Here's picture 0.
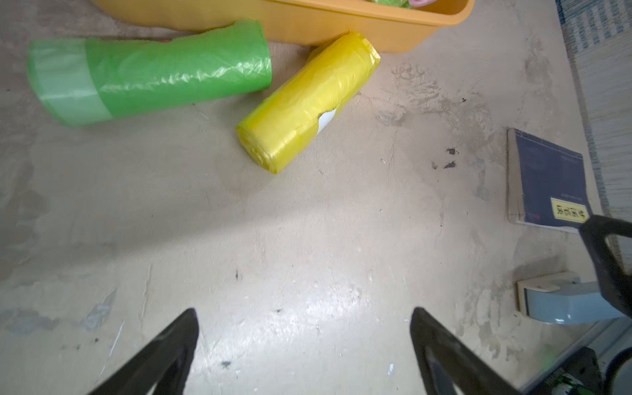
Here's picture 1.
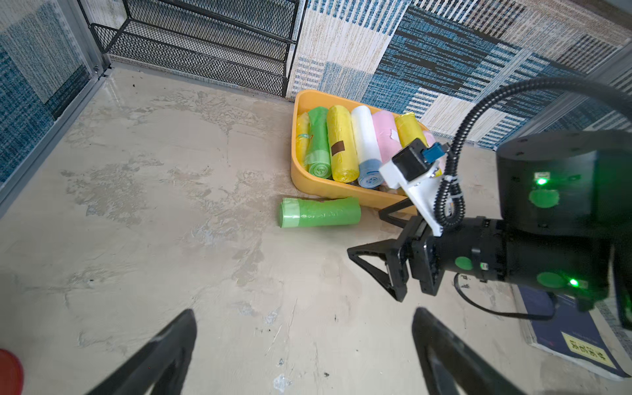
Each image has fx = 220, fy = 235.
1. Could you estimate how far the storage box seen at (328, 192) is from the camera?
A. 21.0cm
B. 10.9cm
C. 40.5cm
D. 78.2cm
C. 40.5cm
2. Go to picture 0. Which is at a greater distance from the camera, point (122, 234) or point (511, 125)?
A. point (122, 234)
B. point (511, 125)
B. point (511, 125)
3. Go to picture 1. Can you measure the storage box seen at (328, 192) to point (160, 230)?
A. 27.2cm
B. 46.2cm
A. 27.2cm
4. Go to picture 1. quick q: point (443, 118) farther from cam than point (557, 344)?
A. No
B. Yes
B. Yes
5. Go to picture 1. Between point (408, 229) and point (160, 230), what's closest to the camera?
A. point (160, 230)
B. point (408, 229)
B. point (408, 229)
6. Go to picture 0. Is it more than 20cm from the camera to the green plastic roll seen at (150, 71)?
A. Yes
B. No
B. No
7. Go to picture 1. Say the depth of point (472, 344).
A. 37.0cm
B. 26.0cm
A. 37.0cm
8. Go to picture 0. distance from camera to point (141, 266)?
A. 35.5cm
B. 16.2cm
B. 16.2cm
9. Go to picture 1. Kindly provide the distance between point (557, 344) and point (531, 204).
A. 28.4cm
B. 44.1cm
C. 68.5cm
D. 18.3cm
B. 44.1cm
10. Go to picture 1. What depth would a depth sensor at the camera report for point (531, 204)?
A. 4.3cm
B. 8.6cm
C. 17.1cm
C. 17.1cm
